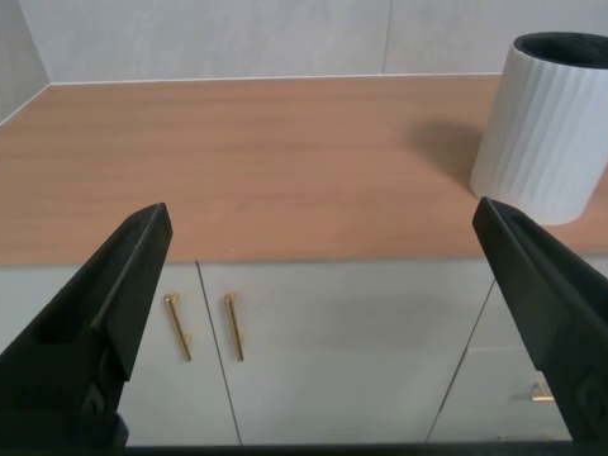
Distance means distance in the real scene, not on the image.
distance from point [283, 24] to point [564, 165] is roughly 66 cm
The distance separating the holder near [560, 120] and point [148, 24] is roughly 82 cm.
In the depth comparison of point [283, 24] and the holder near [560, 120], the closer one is the holder near [560, 120].
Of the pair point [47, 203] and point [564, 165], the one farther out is point [47, 203].
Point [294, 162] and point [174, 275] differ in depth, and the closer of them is point [174, 275].
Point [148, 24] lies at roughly 89 cm from the camera.
